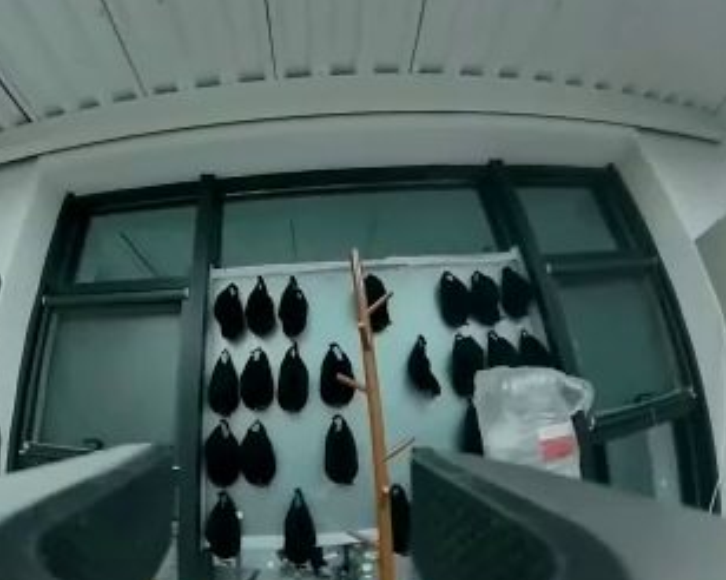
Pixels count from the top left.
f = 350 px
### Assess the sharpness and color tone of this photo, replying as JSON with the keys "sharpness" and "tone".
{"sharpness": "slightly soft", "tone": "cool, greenish"}

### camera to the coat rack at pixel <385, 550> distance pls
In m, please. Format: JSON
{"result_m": 0.76}

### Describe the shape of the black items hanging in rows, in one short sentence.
They are roughly teardrop-shaped, with narrow tops and rounder bodies.

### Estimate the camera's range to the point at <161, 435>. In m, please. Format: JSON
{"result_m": 1.30}

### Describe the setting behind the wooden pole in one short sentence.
Behind the pole is a pale board with rows of black items on it, in front of dark-framed windows.

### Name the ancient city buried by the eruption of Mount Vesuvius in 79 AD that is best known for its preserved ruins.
Pompeii

